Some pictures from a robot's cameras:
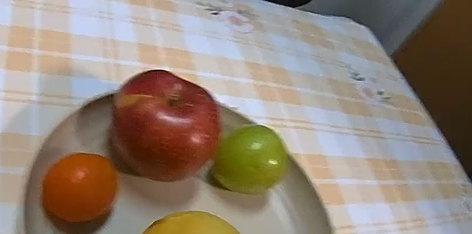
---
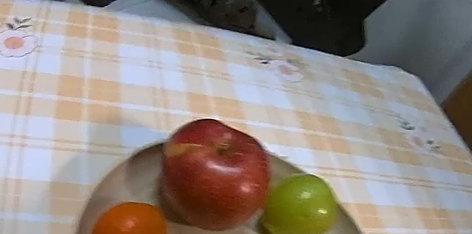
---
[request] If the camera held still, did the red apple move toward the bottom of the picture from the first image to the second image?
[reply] yes
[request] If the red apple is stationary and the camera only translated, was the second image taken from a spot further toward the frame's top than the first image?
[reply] yes
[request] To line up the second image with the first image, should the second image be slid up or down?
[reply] up
